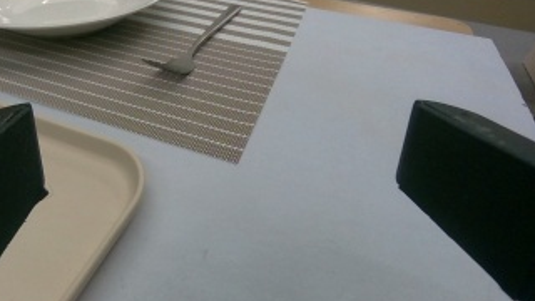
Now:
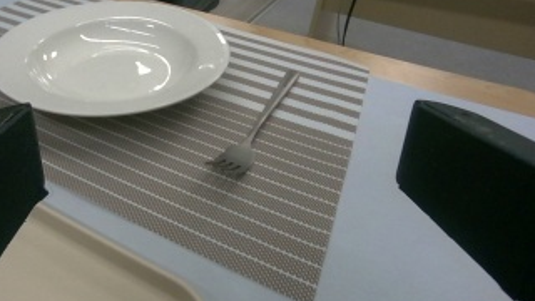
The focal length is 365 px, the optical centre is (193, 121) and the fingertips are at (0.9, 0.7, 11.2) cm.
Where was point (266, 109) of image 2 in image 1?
[205, 32]
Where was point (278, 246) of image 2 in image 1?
[211, 125]
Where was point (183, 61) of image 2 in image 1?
out of view
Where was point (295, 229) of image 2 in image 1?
[227, 113]
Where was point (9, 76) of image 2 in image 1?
out of view
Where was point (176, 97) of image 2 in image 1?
[117, 16]
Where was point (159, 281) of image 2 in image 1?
[100, 147]
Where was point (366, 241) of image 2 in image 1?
[291, 118]
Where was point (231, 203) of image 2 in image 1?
[170, 98]
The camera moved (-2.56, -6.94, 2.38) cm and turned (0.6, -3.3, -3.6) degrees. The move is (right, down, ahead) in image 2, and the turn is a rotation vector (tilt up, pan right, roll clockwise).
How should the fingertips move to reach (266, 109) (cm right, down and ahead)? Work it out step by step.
Same point in image 1: (205, 32)
Lens distortion: small
With the camera's turn undone = (205, 32) rotated by (-0.6, 3.3, 3.6) degrees = (232, 37)
Shift in y = 37 - 109 = -72 px
Pixels from centre = 37 - 121 = -84 px
Depth = (focal length * move down - pixels from centre * move ahead) / shift = (365 * (-6.94) - (-84) * 2.38) / (-72) = (-2533.1 - (-199.92)) / (-72) = -2333.18 / (-72) = 32.4 cm
Right of the camera = (x - centre x) * depth / focal length = (266 - 193) * 32.4 / 365 = 6.5 cm
Down from the camera = (y - centre y) * depth / focal length = (109 - 121) * 32.4 / 365 = -1.1 cm
From the fingertips = (right, down, depth) - fingertips = (6.5, -1.1, 32.4) - (0.9, 0.7, 11.2) = (5.6, -1.8, 21.2) cm
Between the fingers? no
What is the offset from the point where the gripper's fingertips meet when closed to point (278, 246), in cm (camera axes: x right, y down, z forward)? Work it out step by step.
Same point in image 1: (211, 125)
Lens distortion: small
With the camera's turn undone = (211, 125) rotated by (-0.6, 3.3, 3.6) degrees = (232, 131)
Shift in y = 131 - 246 = -115 px
Pixels from centre = 131 - 121 = 10 px
Depth = (focal length * move down - pixels from centre * move ahead) / shift = (365 * (-6.94) - 10 * 2.38) / (-115) = (-2533.1 - 23.8) / (-115) = -2556.9 / (-115) = 22.2 cm
Right of the camera = (x - centre x) * depth / focal length = (278 - 193) * 22.2 / 365 = 5.2 cm
Down from the camera = (y - centre y) * depth / focal length = (246 - 121) * 22.2 / 365 = 7.6 cm
From the fingertips = (right, down, depth) - fingertips = (5.2, 7.6, 22.2) - (0.9, 0.7, 11.2) = (4.3, 6.9, 11.0) cm
Between the fingers? no
